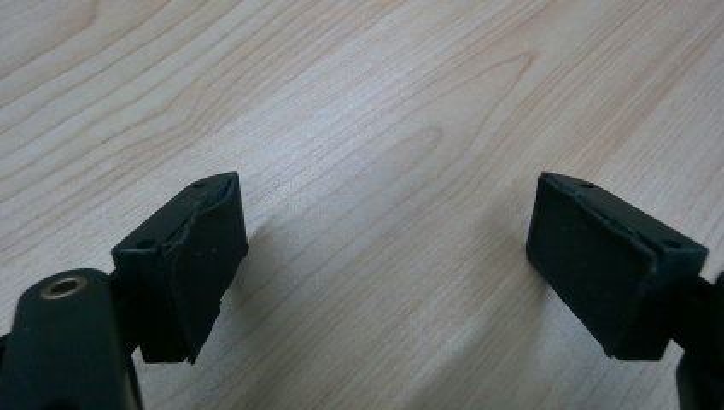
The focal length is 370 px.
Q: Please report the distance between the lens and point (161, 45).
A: 13.1 centimetres.
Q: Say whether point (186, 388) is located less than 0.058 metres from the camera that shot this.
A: Nope.
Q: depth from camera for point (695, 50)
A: 13.2 centimetres.
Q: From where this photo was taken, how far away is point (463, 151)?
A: 11.4 centimetres.
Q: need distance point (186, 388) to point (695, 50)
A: 19.5 centimetres.
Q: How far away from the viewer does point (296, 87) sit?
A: 12.3 centimetres.
